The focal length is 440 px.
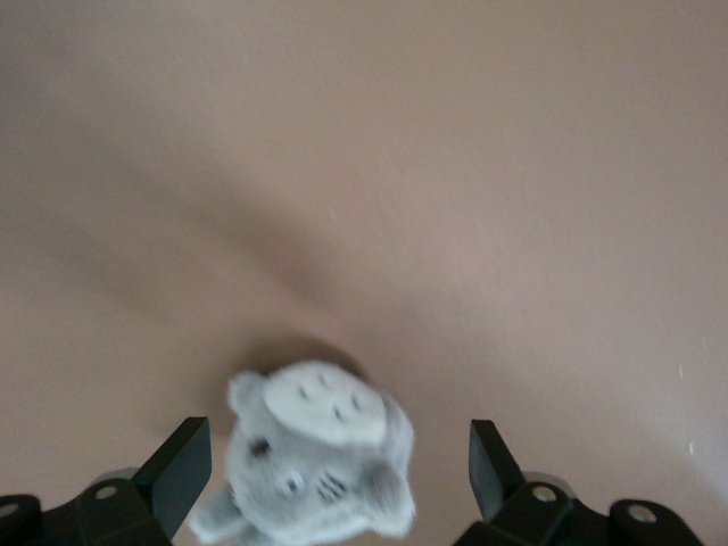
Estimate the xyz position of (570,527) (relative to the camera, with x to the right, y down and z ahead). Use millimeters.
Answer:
(45, 55, 97)

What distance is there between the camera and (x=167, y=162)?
21.1cm

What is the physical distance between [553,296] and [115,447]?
27.1 cm

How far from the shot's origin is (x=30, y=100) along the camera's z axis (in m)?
0.195

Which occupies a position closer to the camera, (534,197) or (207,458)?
(207,458)

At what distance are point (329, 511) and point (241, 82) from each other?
19.8 centimetres

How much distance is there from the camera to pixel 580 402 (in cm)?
29.4

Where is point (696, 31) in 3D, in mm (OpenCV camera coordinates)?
(177, -132, 235)

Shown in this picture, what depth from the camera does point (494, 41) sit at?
0.220 m

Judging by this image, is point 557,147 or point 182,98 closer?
point 182,98

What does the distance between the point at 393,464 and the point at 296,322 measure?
3.55 inches

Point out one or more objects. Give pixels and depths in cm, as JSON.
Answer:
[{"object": "toy", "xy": [313, 455], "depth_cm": 19.3}]

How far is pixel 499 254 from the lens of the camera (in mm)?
253

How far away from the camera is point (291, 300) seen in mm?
241

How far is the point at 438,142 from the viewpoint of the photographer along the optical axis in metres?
0.230

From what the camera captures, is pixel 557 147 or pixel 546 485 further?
pixel 557 147

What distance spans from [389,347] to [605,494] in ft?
0.694

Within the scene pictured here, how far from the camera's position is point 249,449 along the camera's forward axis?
0.201m
